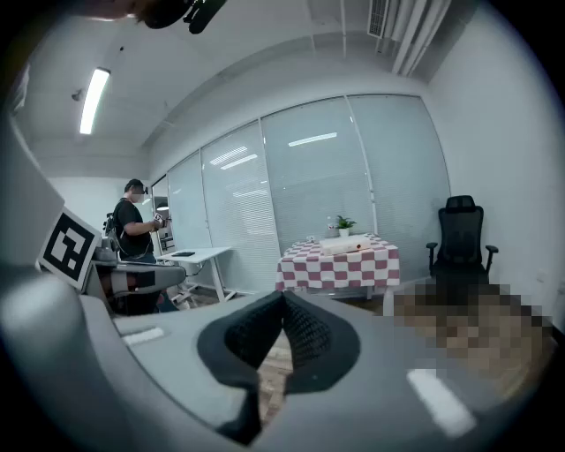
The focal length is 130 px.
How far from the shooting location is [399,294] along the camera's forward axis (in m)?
1.203

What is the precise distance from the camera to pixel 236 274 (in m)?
1.826

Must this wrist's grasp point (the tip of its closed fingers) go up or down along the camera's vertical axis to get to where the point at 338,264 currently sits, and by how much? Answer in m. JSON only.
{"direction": "down", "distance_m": 0.203}

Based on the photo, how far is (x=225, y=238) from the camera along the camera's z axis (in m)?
1.799

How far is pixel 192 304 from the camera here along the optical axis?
1.634 meters

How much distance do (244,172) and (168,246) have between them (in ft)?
8.237

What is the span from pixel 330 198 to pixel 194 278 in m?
2.660

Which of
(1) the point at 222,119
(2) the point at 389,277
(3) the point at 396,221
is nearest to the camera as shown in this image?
(2) the point at 389,277

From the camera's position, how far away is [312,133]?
1.318m

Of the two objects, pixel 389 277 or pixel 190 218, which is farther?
pixel 190 218

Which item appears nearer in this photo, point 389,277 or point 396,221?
point 389,277

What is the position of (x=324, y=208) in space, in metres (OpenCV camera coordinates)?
(0.436, -0.172, 1.381)

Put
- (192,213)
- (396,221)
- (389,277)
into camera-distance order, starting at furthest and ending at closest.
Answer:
1. (192,213)
2. (396,221)
3. (389,277)

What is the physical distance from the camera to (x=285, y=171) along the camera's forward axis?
4.779ft

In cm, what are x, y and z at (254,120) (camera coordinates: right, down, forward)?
(-38.2, -138.2, 147.8)

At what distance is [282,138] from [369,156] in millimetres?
1005

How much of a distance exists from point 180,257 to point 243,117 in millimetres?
2066

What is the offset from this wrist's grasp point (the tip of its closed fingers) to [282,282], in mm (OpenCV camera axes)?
(2, 376, 829)

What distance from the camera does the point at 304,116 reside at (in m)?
1.314

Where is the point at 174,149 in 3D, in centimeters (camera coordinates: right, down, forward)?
(-215.7, -148.8, 198.2)

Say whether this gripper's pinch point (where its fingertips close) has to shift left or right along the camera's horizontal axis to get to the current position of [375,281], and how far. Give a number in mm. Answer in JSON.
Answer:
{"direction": "right", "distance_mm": 614}

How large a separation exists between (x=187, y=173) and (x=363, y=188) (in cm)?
262.4

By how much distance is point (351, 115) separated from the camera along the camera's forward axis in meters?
1.156

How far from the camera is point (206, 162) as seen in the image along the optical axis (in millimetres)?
1774

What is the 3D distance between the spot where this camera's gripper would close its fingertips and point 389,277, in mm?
972

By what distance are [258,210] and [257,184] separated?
0.314m

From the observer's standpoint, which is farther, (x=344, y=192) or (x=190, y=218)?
(x=190, y=218)
